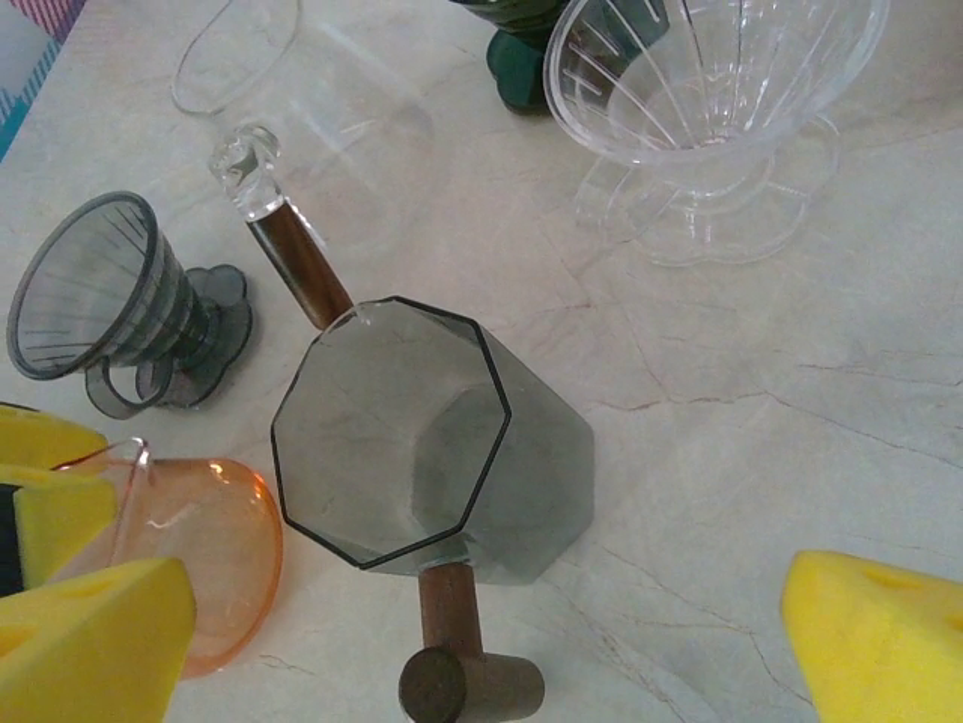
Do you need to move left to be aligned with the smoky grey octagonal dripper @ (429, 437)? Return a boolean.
True
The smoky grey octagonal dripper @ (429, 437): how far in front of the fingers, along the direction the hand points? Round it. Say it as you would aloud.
Six inches
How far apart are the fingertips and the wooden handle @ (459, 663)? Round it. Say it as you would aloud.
Three inches
